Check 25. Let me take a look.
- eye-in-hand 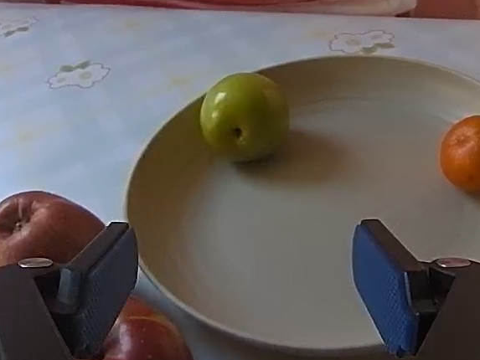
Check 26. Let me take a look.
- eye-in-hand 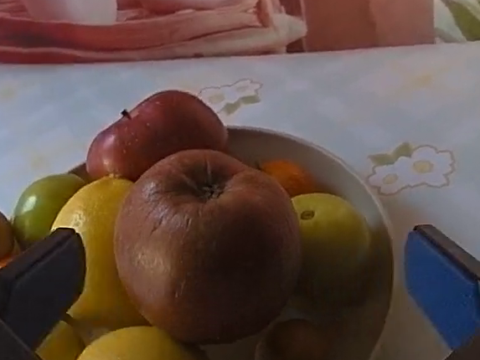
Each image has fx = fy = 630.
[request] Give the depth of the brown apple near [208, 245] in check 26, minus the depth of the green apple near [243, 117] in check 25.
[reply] -12.1 cm
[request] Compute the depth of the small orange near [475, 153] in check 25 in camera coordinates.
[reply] 26.8 cm
